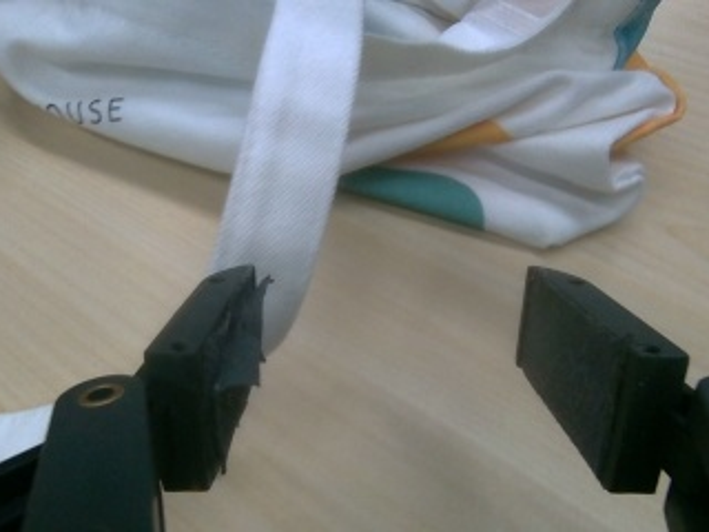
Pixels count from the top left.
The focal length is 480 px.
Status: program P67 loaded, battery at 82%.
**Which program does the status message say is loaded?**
The loaded program is P67.

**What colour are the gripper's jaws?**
The gripper's jaws are black.

**Distance from the point at <601, 364> to the strap @ <291, 167>?**
~66 millimetres.

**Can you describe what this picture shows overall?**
A crumpled white fabric item with orange and teal patches and some dark lettering lies on a light wood-look surface. A white strap hangs down from it towards the left jaw of a black gripper, whose two jaws are in the foreground.

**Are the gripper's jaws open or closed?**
Open

